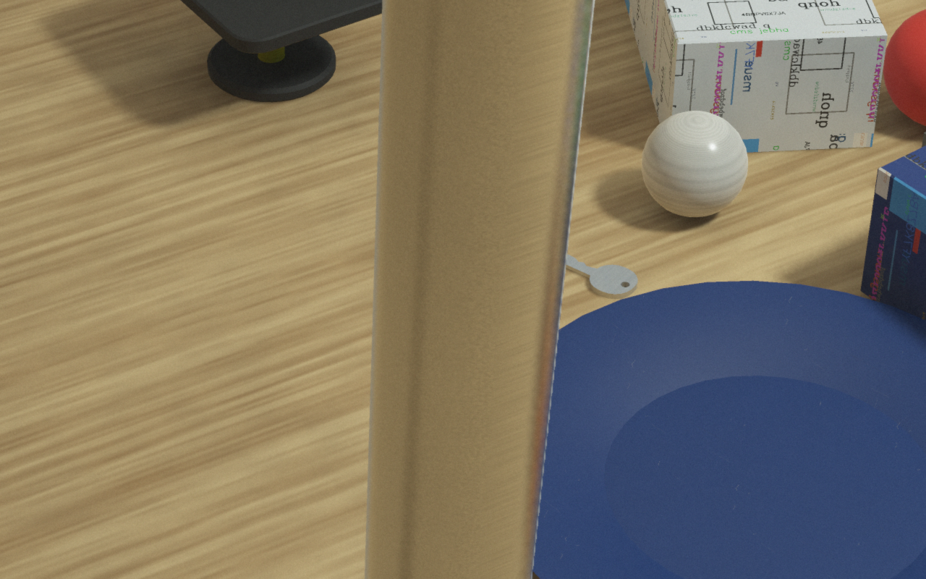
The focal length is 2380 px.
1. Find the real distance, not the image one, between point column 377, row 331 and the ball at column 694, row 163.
about 57.2 cm
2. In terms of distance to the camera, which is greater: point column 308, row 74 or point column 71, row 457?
point column 308, row 74
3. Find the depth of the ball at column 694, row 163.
about 107.1 cm
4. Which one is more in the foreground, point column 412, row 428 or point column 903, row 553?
point column 412, row 428
